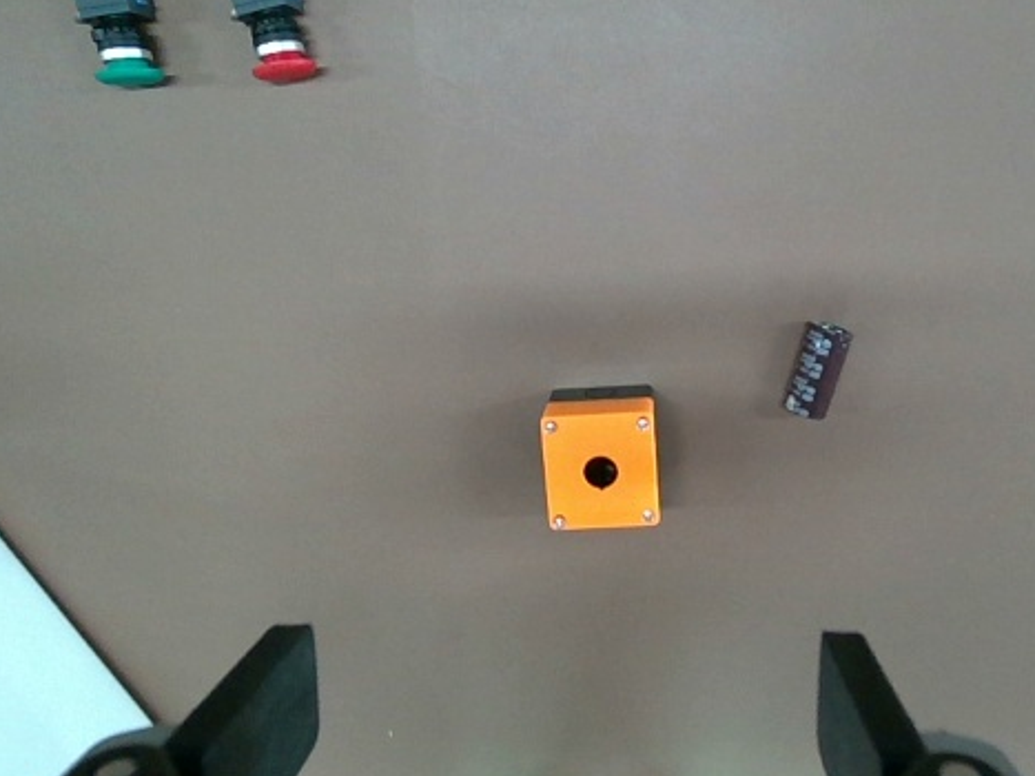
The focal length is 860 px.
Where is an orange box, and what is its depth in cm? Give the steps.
Location: (595, 431)
Endpoints: (544, 461), (655, 455)
Size in the image = sqrt((655 - 544)^2 + (461 - 455)^2) = 111 px
True size: about 7.1 cm
Depth = focal length * true size / size in the image = 860 * 7.1 / 111 = 55.0 cm
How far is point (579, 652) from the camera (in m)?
0.654
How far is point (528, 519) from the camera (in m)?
0.628
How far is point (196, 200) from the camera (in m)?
0.574
